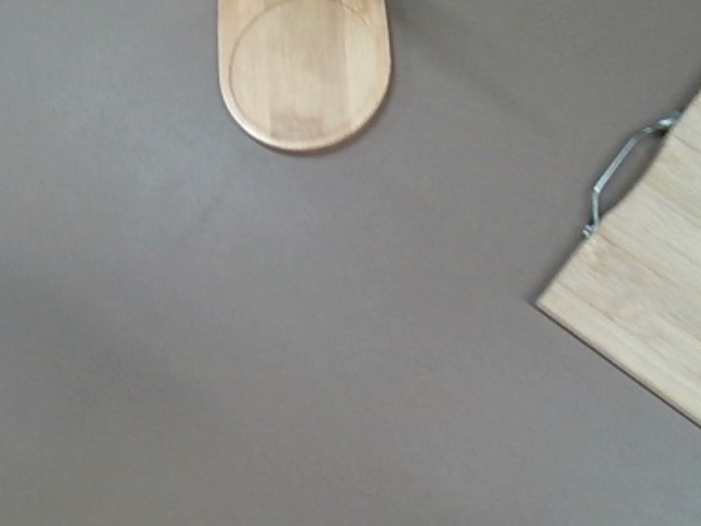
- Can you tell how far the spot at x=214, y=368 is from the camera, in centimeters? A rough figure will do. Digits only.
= 55
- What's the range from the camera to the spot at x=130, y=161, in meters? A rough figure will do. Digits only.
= 0.59
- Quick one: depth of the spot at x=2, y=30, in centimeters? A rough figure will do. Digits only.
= 62
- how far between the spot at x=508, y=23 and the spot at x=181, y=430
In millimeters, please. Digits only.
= 408
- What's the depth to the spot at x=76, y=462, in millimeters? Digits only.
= 544
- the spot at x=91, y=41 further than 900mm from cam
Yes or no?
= no
